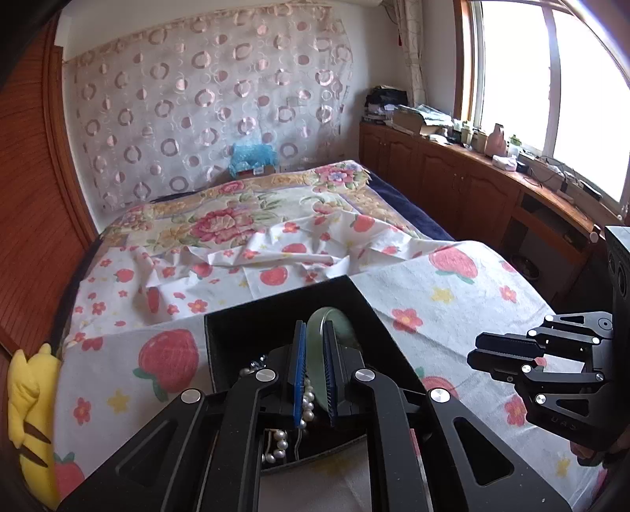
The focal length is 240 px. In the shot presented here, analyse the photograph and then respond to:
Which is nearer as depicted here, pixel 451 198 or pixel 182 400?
pixel 182 400

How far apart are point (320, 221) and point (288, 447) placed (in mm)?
767

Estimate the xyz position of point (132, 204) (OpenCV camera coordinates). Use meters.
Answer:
(-1.492, -0.521, 1.531)

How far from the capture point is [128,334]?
0.718 ft

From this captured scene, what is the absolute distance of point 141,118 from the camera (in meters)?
1.179

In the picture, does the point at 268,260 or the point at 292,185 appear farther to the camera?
the point at 292,185

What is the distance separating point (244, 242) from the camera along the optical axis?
812 mm

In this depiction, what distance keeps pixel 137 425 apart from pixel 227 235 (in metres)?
0.781

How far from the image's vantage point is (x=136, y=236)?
2.707ft

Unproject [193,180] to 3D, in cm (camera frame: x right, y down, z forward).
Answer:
(-96.3, -69.3, 167.1)

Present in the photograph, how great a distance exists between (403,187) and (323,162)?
70.5 cm

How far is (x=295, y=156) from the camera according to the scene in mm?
1857

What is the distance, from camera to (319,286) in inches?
8.00

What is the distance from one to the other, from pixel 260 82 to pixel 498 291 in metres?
1.933

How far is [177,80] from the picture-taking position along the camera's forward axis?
3.696 feet

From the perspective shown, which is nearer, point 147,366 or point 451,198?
point 147,366

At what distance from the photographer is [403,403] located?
0.218 feet
